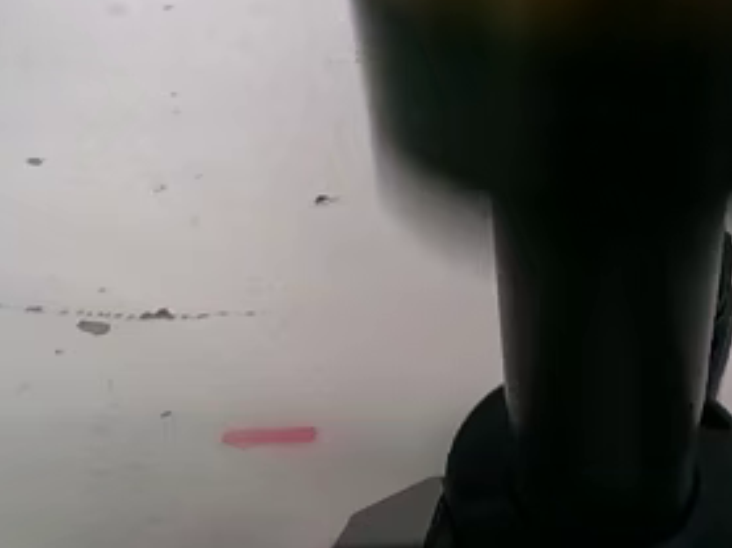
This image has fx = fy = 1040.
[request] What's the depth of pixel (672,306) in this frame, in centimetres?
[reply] 7cm.
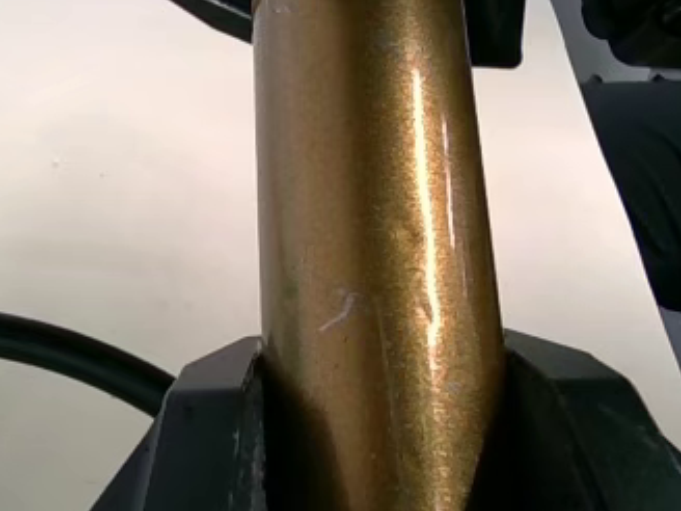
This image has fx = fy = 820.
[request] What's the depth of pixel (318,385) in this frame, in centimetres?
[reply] 8cm.
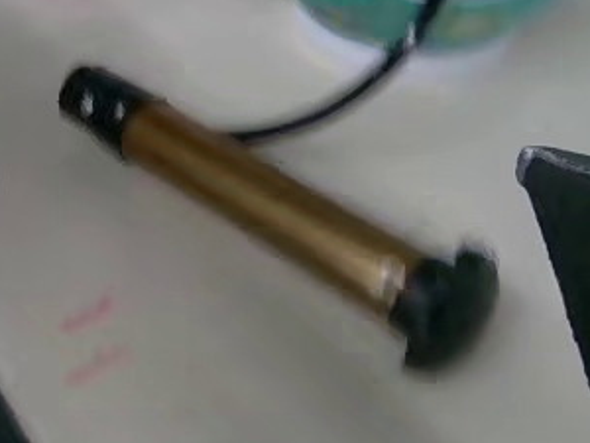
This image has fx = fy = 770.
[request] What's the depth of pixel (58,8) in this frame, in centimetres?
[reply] 41cm.
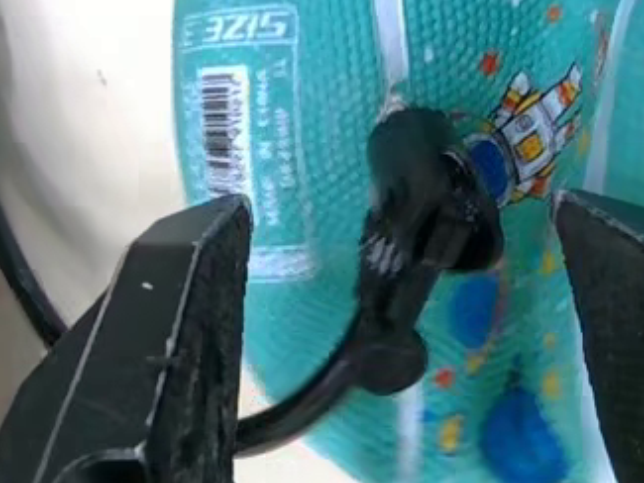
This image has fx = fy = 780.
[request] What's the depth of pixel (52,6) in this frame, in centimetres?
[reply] 24cm.
